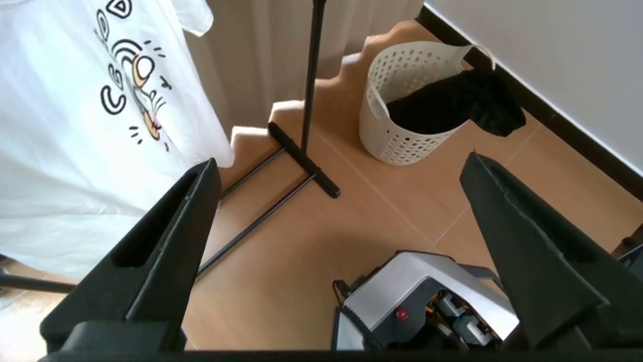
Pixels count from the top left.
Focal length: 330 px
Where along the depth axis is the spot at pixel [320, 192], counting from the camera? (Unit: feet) That's 4 ft.
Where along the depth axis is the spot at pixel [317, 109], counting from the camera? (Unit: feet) That's 5 ft.
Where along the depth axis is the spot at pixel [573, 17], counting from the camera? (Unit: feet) That's 4 ft.
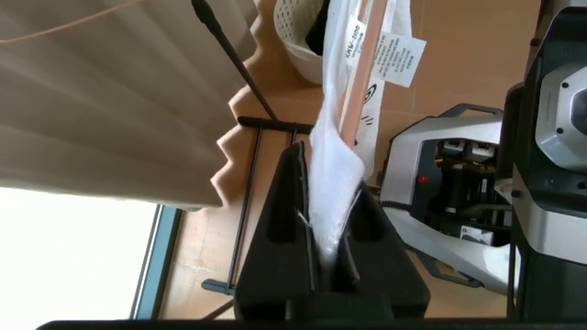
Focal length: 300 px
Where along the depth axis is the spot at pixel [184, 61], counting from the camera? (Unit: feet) That's 3 ft.
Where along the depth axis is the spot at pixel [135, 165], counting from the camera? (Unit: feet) That's 3 ft.
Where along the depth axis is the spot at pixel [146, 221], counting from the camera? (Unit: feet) That's 4 ft.
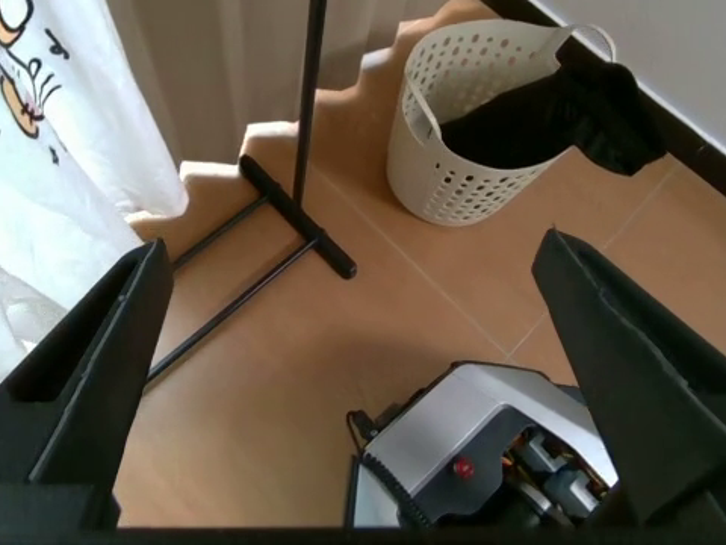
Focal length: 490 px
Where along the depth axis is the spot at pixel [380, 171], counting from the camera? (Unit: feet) That's 4 ft.
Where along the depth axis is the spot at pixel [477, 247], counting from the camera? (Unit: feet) That's 4 ft.
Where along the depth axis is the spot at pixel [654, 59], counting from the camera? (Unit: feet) That's 5 ft.
